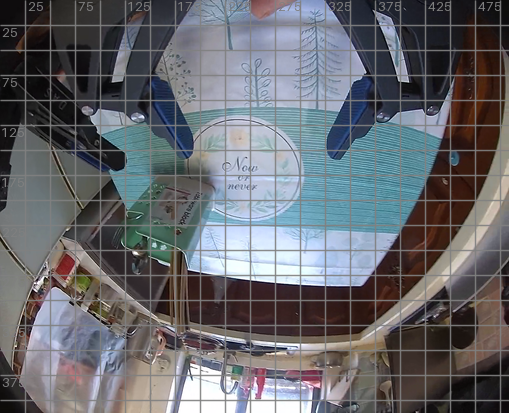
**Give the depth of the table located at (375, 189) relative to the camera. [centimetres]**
approx. 29.3 centimeters

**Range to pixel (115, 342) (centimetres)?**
approx. 75.8 centimeters

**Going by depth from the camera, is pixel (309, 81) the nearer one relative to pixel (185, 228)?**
yep

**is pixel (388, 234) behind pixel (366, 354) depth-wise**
nope

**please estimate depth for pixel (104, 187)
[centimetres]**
approx. 65.0 centimeters

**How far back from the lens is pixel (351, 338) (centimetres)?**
approx. 69.6 centimeters

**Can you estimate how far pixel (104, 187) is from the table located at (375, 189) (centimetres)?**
approx. 93.6 centimeters

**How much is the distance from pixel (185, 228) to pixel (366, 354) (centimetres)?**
approx. 111.7 centimeters

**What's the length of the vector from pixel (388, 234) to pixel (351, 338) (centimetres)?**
approx. 66.5 centimeters

